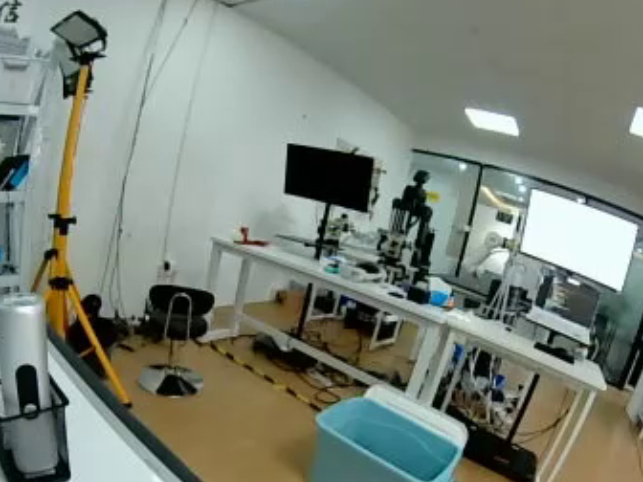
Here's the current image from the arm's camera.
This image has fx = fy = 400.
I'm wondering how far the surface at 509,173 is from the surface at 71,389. It comes to 593.3 centimetres.
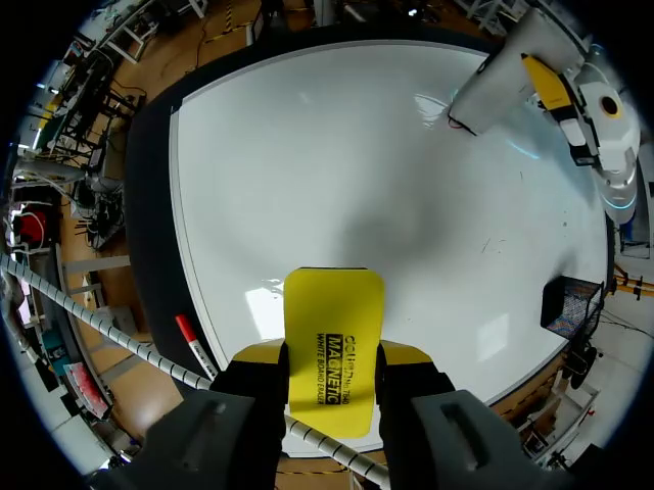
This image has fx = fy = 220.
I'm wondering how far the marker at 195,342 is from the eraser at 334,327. It comes to 23.1 centimetres.
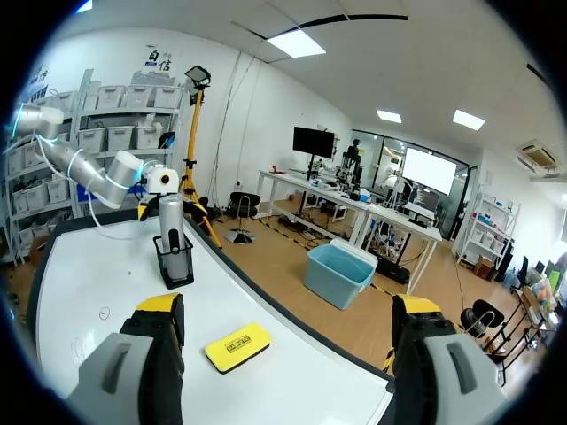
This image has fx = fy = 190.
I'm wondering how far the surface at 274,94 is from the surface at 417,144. It comes to 426.5 centimetres.
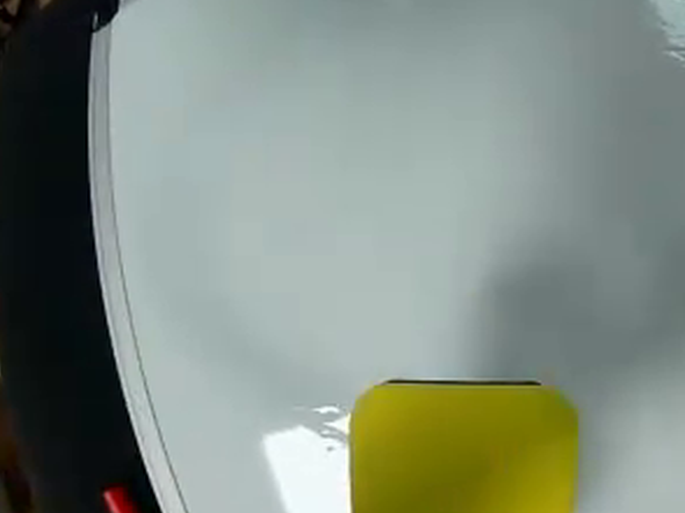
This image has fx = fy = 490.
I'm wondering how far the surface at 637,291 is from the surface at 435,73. It comes to 13.5 centimetres.
